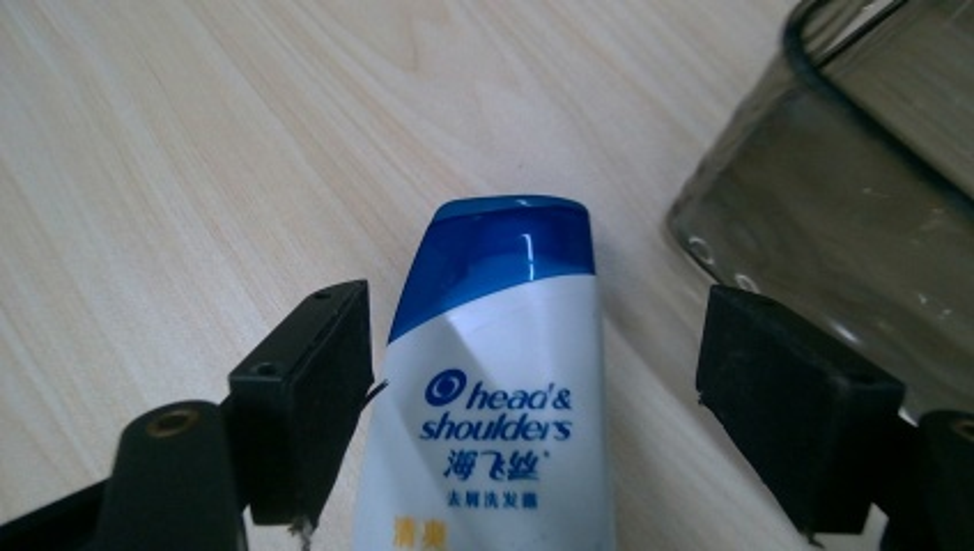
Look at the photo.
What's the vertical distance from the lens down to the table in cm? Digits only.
14.6
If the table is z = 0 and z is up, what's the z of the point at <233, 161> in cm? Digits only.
0.0
